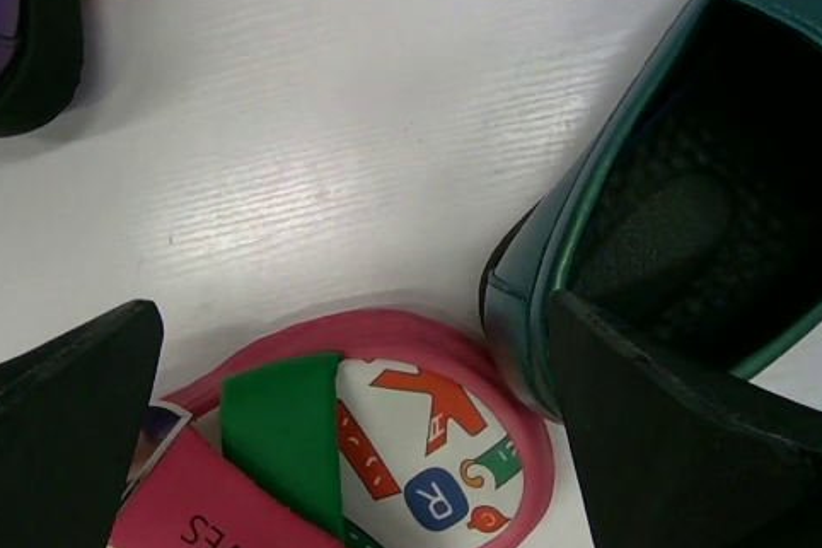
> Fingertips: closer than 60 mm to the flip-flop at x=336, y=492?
no
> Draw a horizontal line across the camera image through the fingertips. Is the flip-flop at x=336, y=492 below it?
yes
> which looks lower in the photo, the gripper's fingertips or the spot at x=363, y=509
the spot at x=363, y=509
